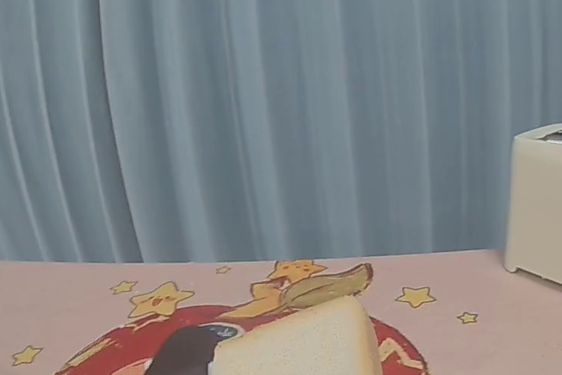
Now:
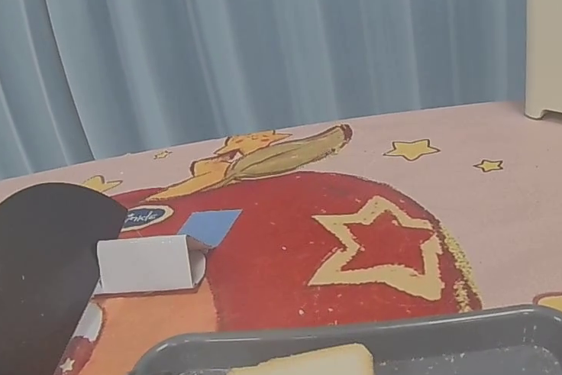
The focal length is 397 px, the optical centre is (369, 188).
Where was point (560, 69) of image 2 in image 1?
[530, 243]
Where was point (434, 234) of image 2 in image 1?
[423, 373]
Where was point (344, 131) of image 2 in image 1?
[367, 270]
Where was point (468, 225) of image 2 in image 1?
[445, 367]
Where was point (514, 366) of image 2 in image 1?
out of view
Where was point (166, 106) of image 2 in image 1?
[206, 194]
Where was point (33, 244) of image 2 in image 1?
[179, 369]
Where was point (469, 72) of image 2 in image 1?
[476, 187]
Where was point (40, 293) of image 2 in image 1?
out of view
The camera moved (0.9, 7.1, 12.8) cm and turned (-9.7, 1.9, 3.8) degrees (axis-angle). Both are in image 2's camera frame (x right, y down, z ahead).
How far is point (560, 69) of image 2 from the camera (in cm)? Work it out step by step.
In image 1: (530, 243)
Lens distortion: too large to triangulate
Depth by eye ≈ 29.2 cm
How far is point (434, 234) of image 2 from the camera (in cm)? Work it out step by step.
In image 1: (423, 373)
Lens distortion: too large to triangulate
Depth by eye ≈ 20.0 cm
